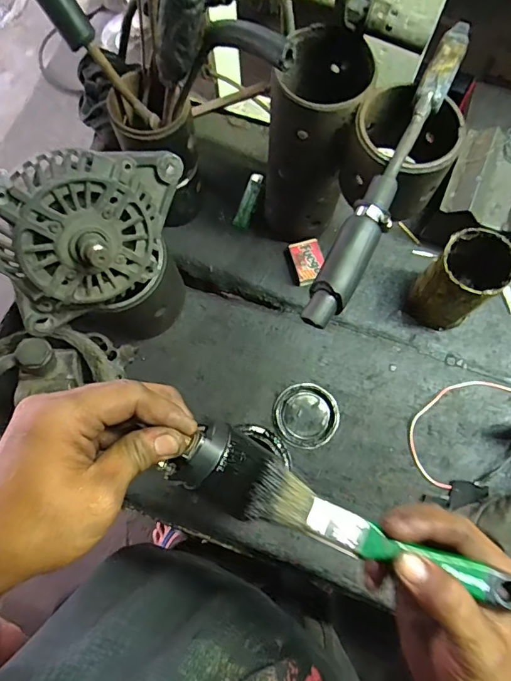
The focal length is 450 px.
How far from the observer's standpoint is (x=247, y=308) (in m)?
0.58

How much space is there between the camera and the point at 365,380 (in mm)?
548

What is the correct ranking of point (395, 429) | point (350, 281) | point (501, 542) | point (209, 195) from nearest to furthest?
point (350, 281) → point (501, 542) → point (395, 429) → point (209, 195)

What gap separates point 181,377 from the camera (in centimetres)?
55.8

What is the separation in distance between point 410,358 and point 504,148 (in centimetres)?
27.0

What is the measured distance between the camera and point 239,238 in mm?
602

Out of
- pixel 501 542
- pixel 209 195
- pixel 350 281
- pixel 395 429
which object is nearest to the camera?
pixel 350 281

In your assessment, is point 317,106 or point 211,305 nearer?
point 317,106

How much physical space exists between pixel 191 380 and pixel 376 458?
9.38 inches

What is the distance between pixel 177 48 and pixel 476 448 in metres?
0.51

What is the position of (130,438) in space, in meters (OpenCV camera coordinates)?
(-0.074, 0.058, 0.269)

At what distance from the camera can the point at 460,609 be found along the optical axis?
0.24 metres

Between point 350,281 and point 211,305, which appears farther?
point 211,305

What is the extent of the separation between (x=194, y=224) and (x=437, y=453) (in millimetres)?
414

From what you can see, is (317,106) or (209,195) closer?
(317,106)

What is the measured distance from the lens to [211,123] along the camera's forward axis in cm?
63.2

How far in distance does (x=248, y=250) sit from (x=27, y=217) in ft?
0.99

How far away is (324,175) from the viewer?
0.45 meters

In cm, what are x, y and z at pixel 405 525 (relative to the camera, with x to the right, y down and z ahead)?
(9.1, 11.3, 27.5)

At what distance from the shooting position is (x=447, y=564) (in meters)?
0.27

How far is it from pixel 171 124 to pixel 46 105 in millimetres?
1743

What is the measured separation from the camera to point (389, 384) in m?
0.55

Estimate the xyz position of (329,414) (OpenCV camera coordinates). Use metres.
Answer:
(0.088, 0.087, 0.538)
